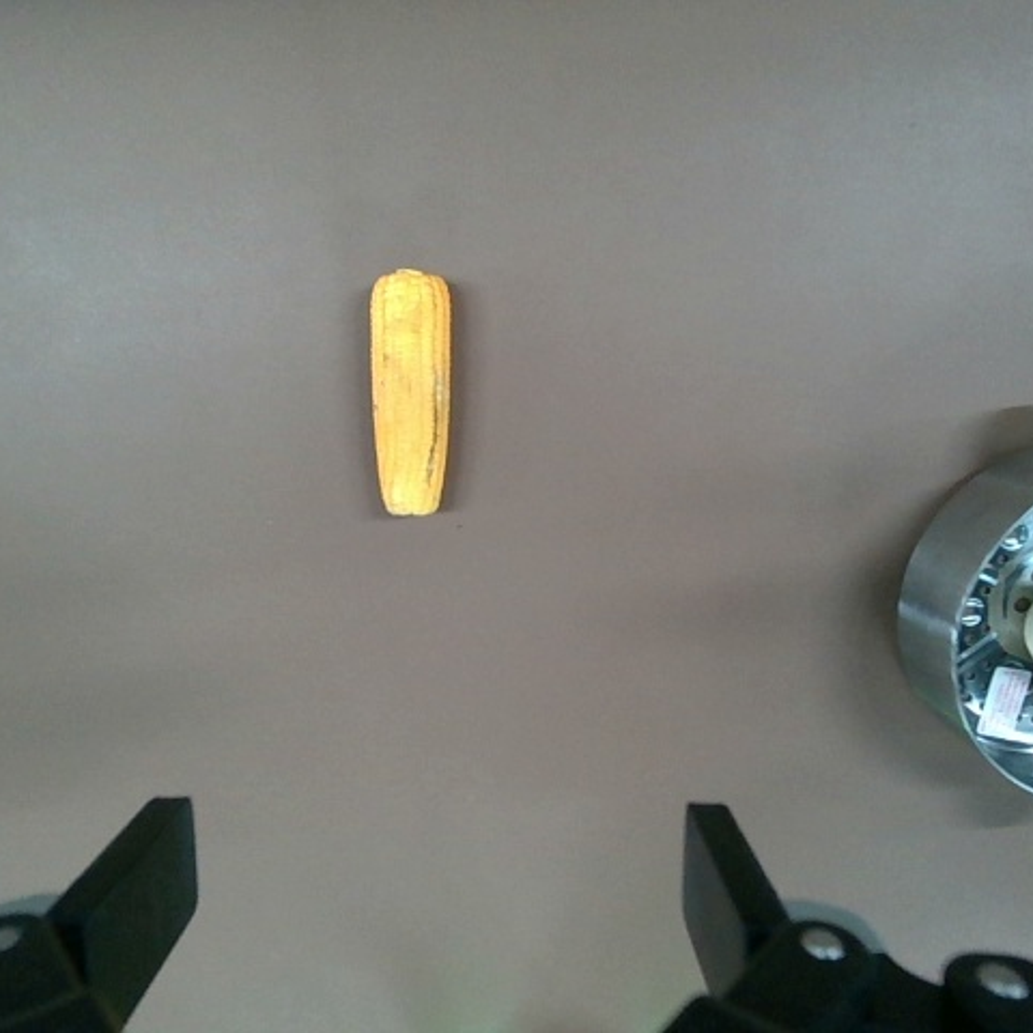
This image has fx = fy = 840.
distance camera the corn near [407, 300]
Maybe 0.506 m.
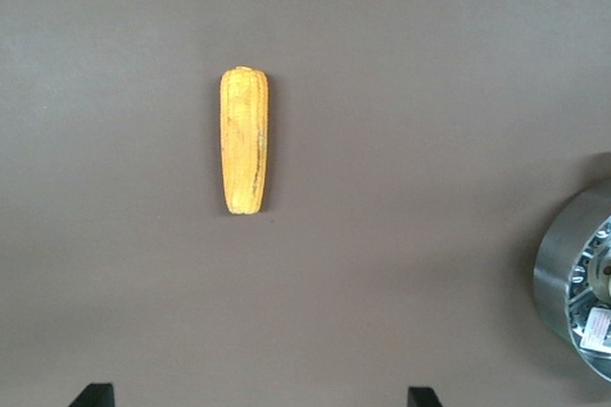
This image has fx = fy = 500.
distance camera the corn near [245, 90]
Maybe 0.504 m.
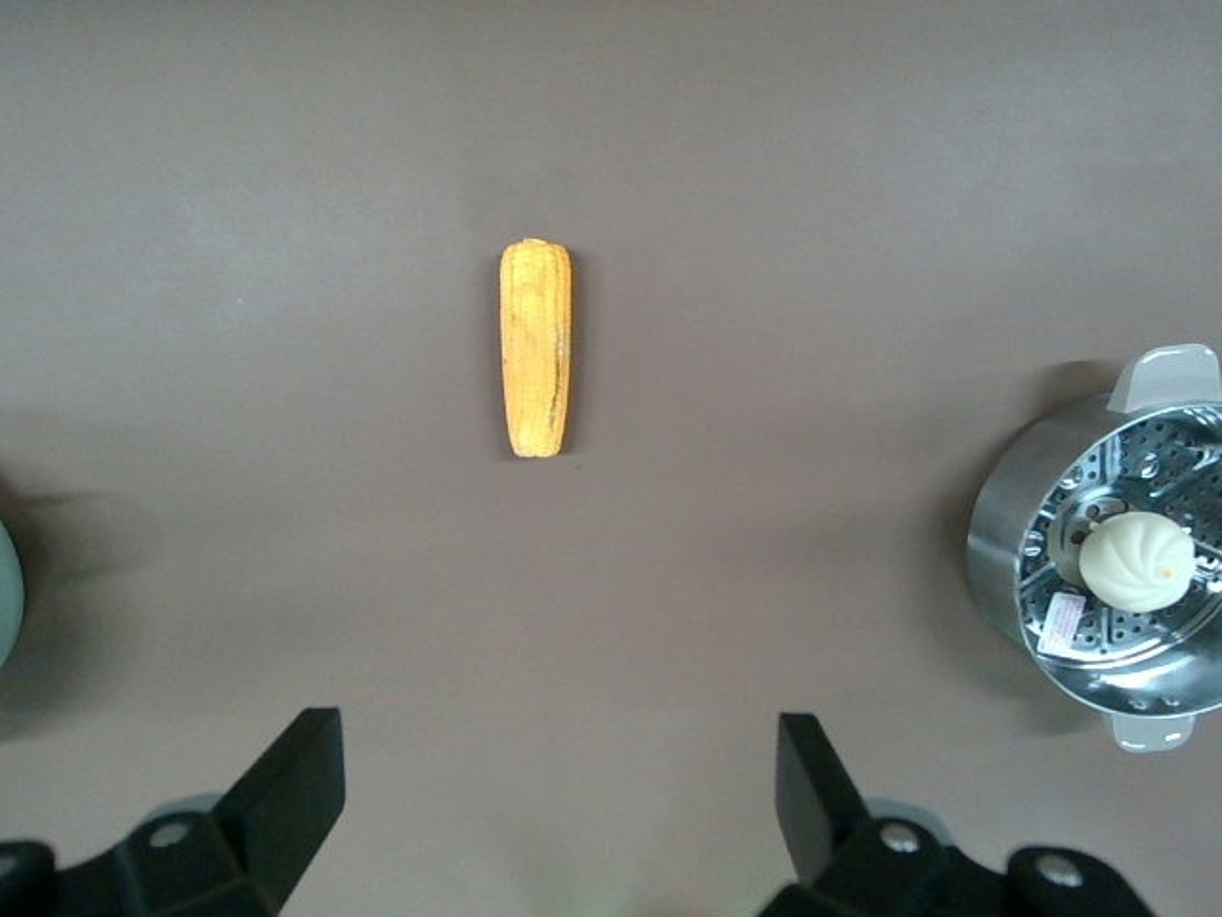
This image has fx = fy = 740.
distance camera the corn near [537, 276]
Maybe 0.506 m.
